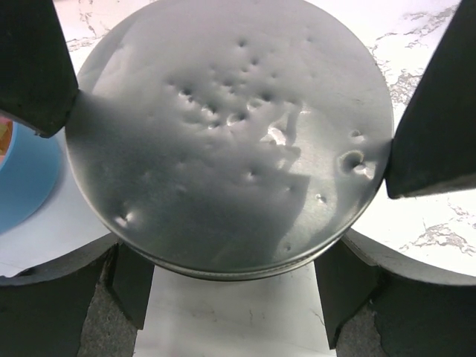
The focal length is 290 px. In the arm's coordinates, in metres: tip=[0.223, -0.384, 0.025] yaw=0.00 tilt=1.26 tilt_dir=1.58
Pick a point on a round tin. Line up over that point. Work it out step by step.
Round tin: pixel (230, 170)
Spot straight below the gripper: (239, 216)
Gap right in the image: about 0.003 m
Gap up in the image: about -0.010 m (as if seen from straight overhead; perspective puts the point's pixel above the landing spot)
Image right, in the arm's axes = (cos(yaw), sin(yaw)) = (cos(0.00), sin(0.00)) = (1.000, 0.000)
Image up, in the arm's axes = (-sin(yaw), cos(yaw)) = (0.000, 1.000)
Move = gap right * image right + gap up * image up = 0.003 * (1.000, 0.000) + (-0.010) * (0.000, 1.000) = (0.003, -0.010) m
Target = tip + move = (0.223, -0.384) + (0.003, -0.010) = (0.226, -0.394) m
Distance to move = sqrt(0.003^2 + (-0.010)^2) = 0.010 m
Lined up already (within 0.02 m)? 0.010 < 0.02, so yes
